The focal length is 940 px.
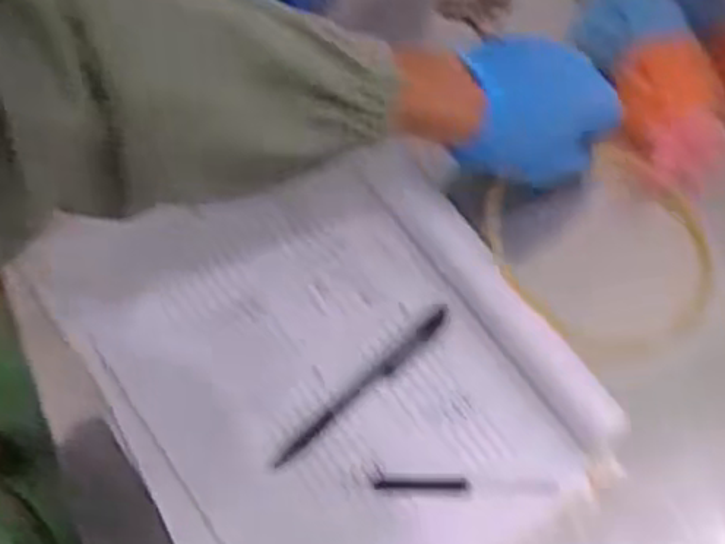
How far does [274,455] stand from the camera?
0.543m

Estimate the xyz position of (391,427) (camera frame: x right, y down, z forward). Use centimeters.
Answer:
(1.7, 9.0, 54.5)

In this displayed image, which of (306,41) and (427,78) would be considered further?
(427,78)

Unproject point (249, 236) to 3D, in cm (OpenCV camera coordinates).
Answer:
(-7.0, -2.2, 58.2)

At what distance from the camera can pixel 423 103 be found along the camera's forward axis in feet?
1.606

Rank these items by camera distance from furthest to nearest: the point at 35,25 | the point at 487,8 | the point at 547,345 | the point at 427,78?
the point at 487,8
the point at 547,345
the point at 427,78
the point at 35,25

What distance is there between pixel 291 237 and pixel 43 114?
0.231m

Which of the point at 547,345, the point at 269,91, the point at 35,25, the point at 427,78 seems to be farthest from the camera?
the point at 547,345

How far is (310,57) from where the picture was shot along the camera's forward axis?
0.438 meters

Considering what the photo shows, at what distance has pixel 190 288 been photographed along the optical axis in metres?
0.577

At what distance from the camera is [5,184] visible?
0.387 metres

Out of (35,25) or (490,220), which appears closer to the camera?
(35,25)

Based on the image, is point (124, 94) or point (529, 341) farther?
point (529, 341)

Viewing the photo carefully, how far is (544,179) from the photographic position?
0.580 metres

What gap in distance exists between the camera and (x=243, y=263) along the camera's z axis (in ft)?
1.901

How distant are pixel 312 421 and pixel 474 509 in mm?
106

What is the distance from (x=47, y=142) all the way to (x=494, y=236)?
0.922 ft

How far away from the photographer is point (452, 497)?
526 mm

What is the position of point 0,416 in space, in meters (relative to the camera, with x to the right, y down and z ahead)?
(-0.376, 0.150, 0.996)

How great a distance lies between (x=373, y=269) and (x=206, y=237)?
10.5cm

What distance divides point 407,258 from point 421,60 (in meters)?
0.125

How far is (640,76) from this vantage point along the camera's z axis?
0.577 metres

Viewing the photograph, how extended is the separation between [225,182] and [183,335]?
0.147m
